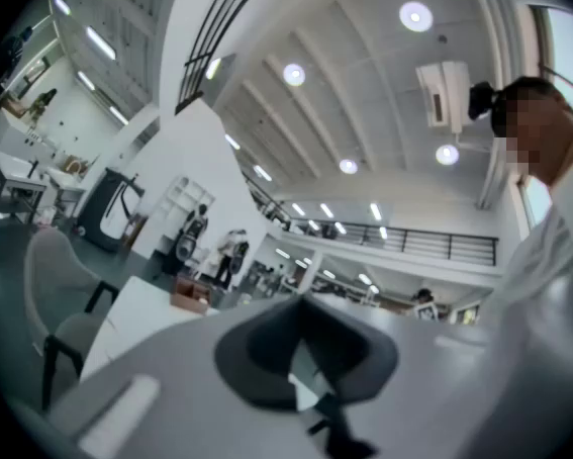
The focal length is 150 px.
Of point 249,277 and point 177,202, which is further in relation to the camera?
point 249,277

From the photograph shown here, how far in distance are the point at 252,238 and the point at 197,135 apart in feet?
9.995

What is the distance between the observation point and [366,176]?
17.909ft

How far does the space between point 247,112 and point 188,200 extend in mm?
5124

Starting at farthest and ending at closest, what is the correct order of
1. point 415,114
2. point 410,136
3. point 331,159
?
point 331,159 → point 410,136 → point 415,114

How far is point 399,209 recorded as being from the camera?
4.056 metres

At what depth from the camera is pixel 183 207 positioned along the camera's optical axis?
309.1 centimetres

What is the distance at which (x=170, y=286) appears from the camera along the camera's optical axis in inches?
82.75

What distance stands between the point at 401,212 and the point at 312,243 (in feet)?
10.498

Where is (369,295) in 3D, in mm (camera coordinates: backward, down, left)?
(-3572, 1798, -2171)

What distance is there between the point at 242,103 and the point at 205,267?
6495 mm

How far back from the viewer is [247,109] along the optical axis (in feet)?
17.947

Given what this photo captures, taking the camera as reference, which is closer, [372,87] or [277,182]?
[372,87]

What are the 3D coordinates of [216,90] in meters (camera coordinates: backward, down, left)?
(-3.831, -4.655, 2.480)

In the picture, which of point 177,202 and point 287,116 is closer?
point 177,202

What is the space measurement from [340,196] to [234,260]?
4.674m

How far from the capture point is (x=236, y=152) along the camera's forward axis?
7.720 m

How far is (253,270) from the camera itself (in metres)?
7.428

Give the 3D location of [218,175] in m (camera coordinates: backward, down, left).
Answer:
(-3.538, -1.328, 1.703)

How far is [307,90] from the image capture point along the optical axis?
153.58 inches

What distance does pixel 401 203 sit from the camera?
4.077m

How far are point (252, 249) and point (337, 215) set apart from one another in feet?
19.043

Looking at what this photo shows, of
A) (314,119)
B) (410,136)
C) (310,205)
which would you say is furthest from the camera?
(310,205)
